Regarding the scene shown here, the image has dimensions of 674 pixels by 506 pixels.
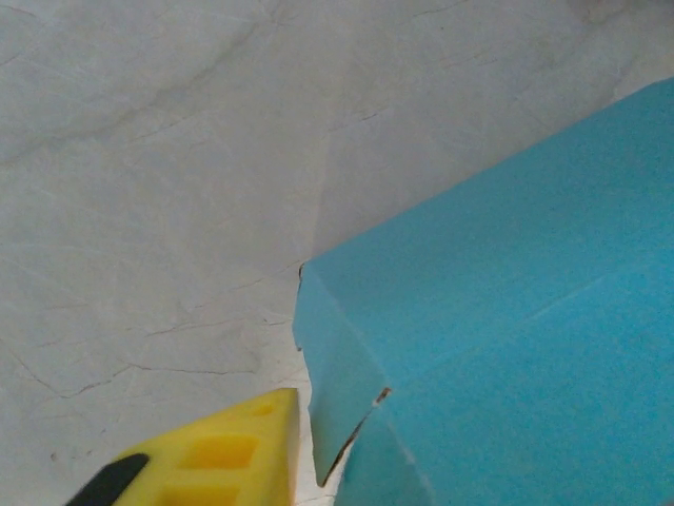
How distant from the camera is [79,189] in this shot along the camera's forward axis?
0.204m

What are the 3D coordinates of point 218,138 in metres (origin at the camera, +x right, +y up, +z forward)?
(-0.057, 0.059, 0.210)

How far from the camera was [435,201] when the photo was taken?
0.209 metres

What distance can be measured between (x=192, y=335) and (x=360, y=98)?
0.148 m

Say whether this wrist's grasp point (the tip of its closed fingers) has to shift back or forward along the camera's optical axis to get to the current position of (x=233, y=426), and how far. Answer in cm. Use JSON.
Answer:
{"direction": "back", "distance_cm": 2.1}

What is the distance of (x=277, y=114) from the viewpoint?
0.698ft

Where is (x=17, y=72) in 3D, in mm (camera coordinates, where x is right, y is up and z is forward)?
(-158, 91, 206)

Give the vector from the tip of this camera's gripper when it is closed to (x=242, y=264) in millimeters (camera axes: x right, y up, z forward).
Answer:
(-45, 30, 114)

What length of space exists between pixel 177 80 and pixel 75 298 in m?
0.121

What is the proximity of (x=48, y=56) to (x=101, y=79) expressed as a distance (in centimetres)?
2.9

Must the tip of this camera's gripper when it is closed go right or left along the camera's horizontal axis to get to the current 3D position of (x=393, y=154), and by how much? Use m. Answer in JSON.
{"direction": "right", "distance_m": 0.032}

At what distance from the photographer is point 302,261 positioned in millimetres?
209

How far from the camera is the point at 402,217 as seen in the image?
0.675 feet

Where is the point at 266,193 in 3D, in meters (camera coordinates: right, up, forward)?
(-0.032, 0.031, 0.210)

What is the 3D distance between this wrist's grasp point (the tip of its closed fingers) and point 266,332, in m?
0.118

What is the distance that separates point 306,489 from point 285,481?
14.7cm

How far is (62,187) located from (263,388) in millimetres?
141

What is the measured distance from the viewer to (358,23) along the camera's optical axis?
0.219m

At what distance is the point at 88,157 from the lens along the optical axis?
0.674 feet

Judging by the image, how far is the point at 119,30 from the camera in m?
0.210

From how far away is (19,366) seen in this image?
197mm

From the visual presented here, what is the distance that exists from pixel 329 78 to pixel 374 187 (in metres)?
0.062
